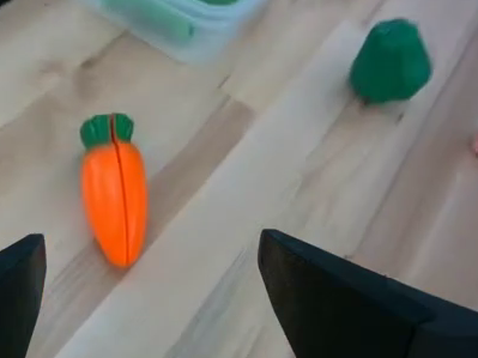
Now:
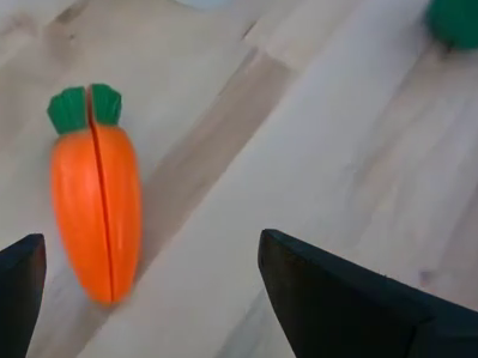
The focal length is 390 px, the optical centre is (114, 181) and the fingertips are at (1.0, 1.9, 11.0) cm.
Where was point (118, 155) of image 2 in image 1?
[132, 163]
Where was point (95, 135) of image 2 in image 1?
[117, 149]
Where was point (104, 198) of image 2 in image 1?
[124, 193]
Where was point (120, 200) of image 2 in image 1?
[134, 195]
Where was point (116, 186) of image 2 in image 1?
[132, 185]
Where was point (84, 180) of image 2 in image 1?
[108, 180]
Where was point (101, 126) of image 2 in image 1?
[120, 142]
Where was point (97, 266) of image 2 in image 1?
[117, 243]
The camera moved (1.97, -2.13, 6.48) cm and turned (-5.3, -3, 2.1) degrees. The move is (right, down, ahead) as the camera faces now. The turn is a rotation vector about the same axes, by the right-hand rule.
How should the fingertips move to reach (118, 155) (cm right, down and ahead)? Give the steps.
In image 1: (132, 163)
Lens distortion: small
With the camera's turn undone = (132, 163) rotated by (5.3, 3, -2.1) degrees = (151, 125)
Disparity in x = 151 - 118 = 33 px
Pixels from centre = 151 - 114 = 37 px
Depth = (focal length × move right - pixels from centre × move ahead) / disparity = (390 × 1.97 - 37 × 6.48) / 33 = (768.3 - 239.76) / 33 = 528.54 / 33 = 16.0 cm
Right of the camera = (x - centre x) × depth / focal length = (118 - 114) × 16.0 / 390 = 0.2 cm
Down from the camera = (y - centre y) × depth / focal length = (155 - 181) × 16.0 / 390 = -1.1 cm
Offset = (right, down, depth) - fingertips = (0.2, -1.1, 16.0) - (1.0, 1.9, 11.0) = (-0.8, -3.0, 5.0) cm
Between the fingers? no
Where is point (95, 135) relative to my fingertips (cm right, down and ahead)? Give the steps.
In image 1: (117, 149)
Lens distortion: small
With the camera's turn undone = (117, 149) rotated by (5.3, 3, -2.1) degrees = (136, 112)
Disparity in x = 136 - 95 = 41 px
Pixels from centre = 136 - 114 = 22 px
Depth = (focal length × move right - pixels from centre × move ahead) / disparity = (390 × 1.97 - 22 × 6.48) / 41 = (768.3 - 142.56) / 41 = 625.74 / 41 = 15.3 cm
Right of the camera = (x - centre x) × depth / focal length = (95 - 114) × 15.3 / 390 = -0.7 cm
Down from the camera = (y - centre y) × depth / focal length = (135 - 181) × 15.3 / 390 = -1.8 cm
Offset = (right, down, depth) - fingertips = (-0.7, -1.8, 15.3) - (1.0, 1.9, 11.0) = (-1.7, -3.7, 4.3) cm
Between the fingers? no
